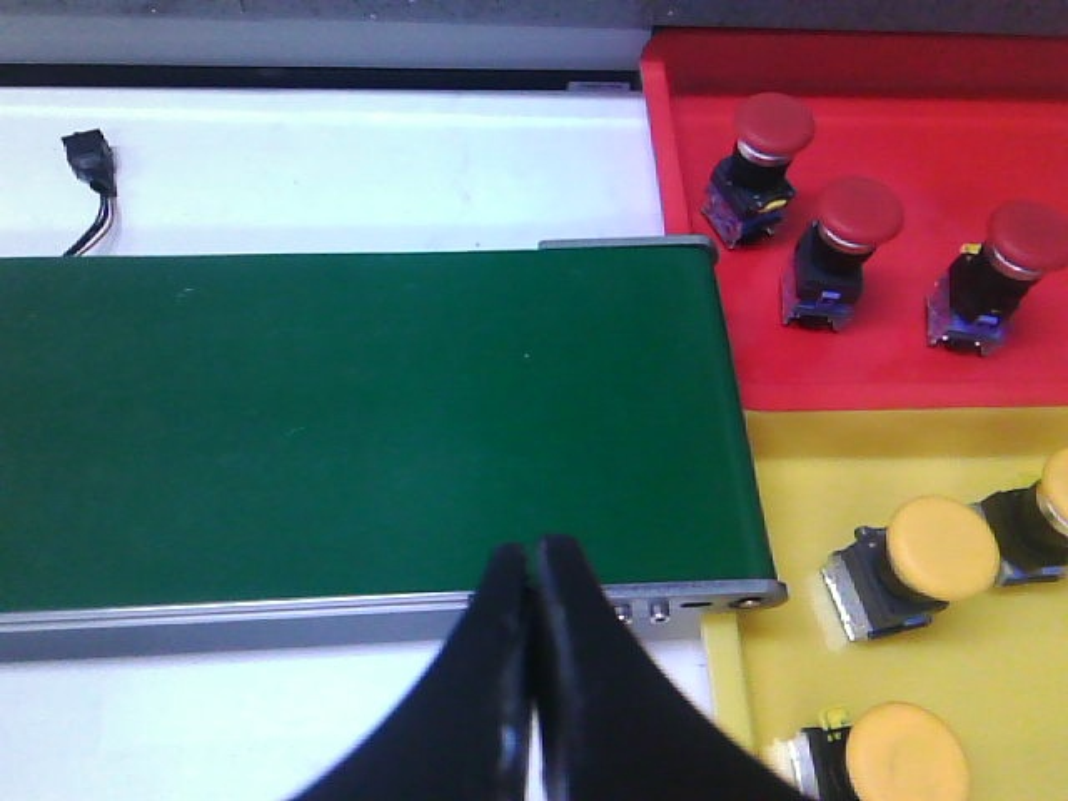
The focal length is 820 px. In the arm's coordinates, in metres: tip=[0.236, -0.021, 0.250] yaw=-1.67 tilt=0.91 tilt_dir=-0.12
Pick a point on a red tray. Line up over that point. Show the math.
Red tray: at (868, 359)
Where the gripper would land: (538, 790)
Gap right in the picture ≈ 0.171 m
Gap up in the picture ≈ 0.192 m
Picture right, in the arm's axes = (cos(yaw), sin(yaw)) = (cos(-1.67), sin(-1.67)) = (-0.099, -0.995)
Picture up, in the arm's axes = (-sin(yaw), cos(yaw)) = (0.995, -0.099)
Move = gap right × picture right + gap up × picture up = 0.171 × (-0.099, -0.995) + 0.192 × (0.995, -0.099) = (0.174, -0.189) m
New position = tip + move = (0.236, -0.021) + (0.174, -0.189) = (0.410, -0.210) m
Length of the move = √(0.174² + (-0.189)²) = 0.257 m
Lined up before moving (within 0.02 m)? 0.257 ≥ 0.02, so no
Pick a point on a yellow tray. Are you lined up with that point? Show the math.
Yellow tray: at (835, 518)
Where the gripper would land: (538, 790)
Gap right in the picture ≈ 0.137 m
Gap up in the picture ≈ 0.108 m
Picture right, in the arm's axes = (cos(yaw), sin(yaw)) = (cos(-1.67), sin(-1.67)) = (-0.099, -0.995)
Picture up, in the arm's axes = (-sin(yaw), cos(yaw)) = (0.995, -0.099)
Move = gap right × picture right + gap up × picture up = 0.137 × (-0.099, -0.995) + 0.108 × (0.995, -0.099) = (0.094, -0.147) m
New position = tip + move = (0.236, -0.021) + (0.094, -0.147) = (0.330, -0.168) m
Length of the move = √(0.094² + (-0.147)²) = 0.174 m
Lined up (within 0.02 m)? 0.174 ≥ 0.02, so no
